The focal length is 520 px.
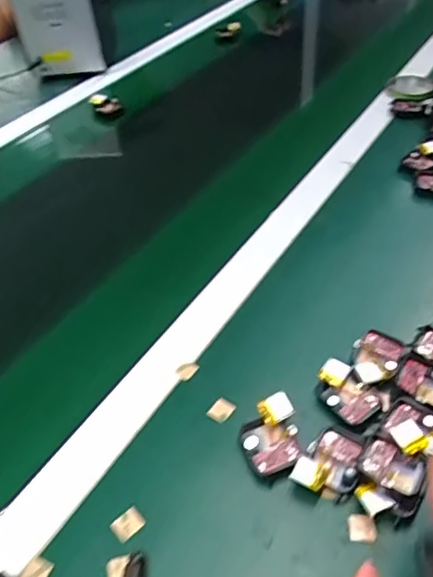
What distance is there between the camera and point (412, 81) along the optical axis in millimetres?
783

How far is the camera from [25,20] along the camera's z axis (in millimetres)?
831

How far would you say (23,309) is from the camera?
0.74 metres

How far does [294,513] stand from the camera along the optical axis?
13.95 inches

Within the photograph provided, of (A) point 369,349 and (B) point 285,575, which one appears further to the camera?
(A) point 369,349

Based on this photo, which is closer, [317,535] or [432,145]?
[317,535]

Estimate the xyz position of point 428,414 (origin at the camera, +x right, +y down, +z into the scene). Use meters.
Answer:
(0.158, 0.094, 0.386)

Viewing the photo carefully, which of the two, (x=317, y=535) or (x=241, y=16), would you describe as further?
(x=241, y=16)

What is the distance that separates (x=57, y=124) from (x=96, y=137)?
7.7 cm

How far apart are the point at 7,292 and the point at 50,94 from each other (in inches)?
15.59

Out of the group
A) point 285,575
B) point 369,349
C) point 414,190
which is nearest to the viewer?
point 285,575

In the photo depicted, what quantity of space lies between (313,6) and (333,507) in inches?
57.13

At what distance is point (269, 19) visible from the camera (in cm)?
119.1

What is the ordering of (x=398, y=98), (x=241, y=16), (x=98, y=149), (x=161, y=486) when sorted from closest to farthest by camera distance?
(x=161, y=486)
(x=398, y=98)
(x=98, y=149)
(x=241, y=16)

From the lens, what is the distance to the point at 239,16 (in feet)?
4.19

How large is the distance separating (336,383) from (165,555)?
0.561ft

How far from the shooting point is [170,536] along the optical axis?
1.139 ft

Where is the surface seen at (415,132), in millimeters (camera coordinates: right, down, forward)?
(258, -202, 661)

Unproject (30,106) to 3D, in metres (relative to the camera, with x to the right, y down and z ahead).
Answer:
(-0.327, -0.321, 0.915)

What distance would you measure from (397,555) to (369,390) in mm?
115

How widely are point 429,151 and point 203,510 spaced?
19.75 inches

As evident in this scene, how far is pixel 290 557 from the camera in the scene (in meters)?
0.33

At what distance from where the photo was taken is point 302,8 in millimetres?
1413
